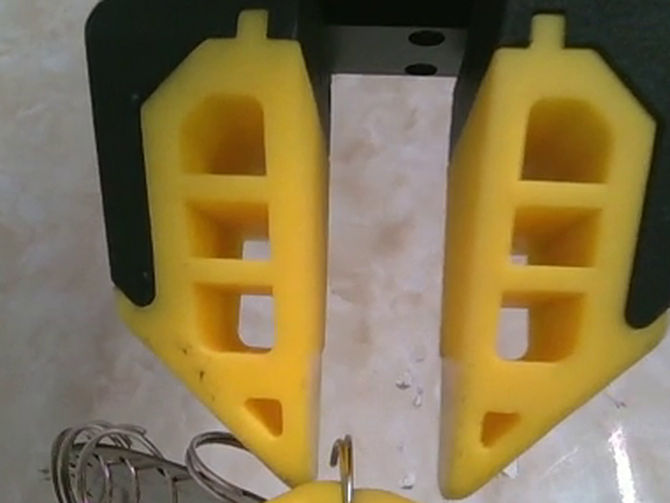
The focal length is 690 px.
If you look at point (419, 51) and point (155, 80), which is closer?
point (155, 80)

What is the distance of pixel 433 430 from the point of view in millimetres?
302

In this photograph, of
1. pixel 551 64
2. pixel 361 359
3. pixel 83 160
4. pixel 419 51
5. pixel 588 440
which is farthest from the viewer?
pixel 83 160

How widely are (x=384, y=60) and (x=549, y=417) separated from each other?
74mm

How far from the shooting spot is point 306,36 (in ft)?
0.298

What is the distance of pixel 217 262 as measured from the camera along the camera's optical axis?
0.295 ft

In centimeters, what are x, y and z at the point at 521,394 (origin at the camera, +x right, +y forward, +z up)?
(2.5, 9.0, -1.9)

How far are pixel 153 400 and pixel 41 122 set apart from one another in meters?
0.217

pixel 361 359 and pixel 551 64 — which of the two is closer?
pixel 551 64

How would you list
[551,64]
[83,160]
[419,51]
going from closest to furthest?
1. [551,64]
2. [419,51]
3. [83,160]

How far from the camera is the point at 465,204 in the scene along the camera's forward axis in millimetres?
94

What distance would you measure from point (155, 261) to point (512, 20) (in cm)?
5.3

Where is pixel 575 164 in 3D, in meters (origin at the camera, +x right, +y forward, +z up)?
(0.032, 0.090, 0.011)

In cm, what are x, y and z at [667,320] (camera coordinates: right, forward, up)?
(4.2, 8.7, -0.9)

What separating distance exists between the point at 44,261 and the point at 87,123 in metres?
0.108

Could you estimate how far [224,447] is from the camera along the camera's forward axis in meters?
0.300

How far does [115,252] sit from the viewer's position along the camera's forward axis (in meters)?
0.090

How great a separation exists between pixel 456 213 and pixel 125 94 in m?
0.049

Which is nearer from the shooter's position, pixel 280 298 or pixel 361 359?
pixel 280 298

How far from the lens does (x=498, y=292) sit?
3.44 inches

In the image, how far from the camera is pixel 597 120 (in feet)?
0.272

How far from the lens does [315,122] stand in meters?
0.091

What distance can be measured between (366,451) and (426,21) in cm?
21.9
